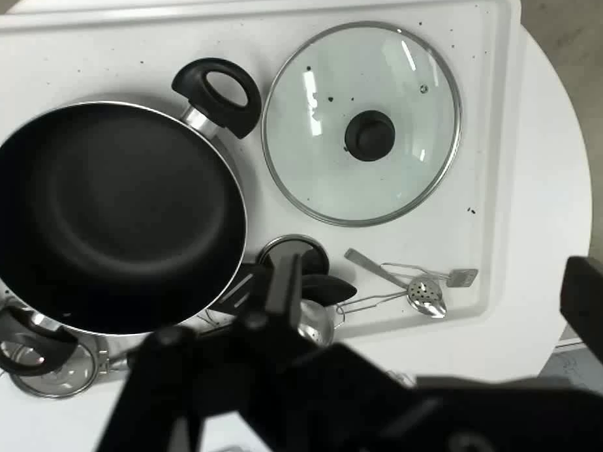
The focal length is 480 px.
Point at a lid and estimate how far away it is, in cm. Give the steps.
Location: (363, 104)
Edge pixels: (306, 213), (415, 36)
Span in the image = √((415 − 306)² + (213 − 36)²) = 208 px
Real span ≈ 24.9 cm
Distance = focal length × real span ÷ span in the image = 480 × 24.9 ÷ 208 = 57.5 cm
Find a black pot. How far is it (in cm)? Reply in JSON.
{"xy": [111, 208], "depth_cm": 56.6}
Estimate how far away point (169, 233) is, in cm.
59.0
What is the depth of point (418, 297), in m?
0.691
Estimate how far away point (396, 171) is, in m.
0.616
